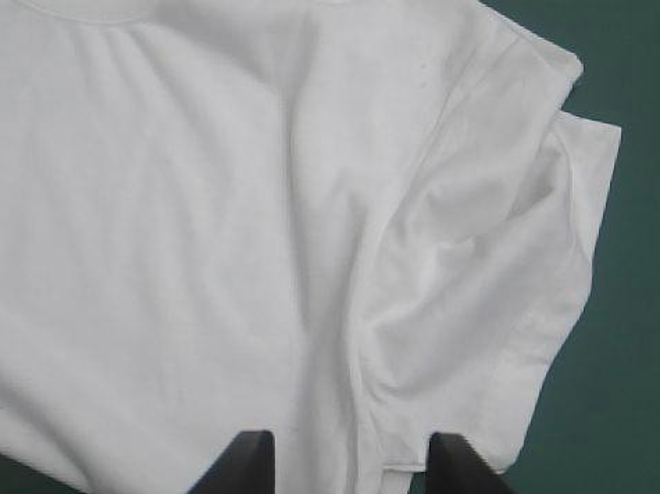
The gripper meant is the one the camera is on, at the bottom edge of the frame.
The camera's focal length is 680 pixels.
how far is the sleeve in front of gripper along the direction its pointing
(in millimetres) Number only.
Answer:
199
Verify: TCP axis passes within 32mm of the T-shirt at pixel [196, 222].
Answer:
nope
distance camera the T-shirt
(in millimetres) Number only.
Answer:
347
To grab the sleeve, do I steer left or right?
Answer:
right
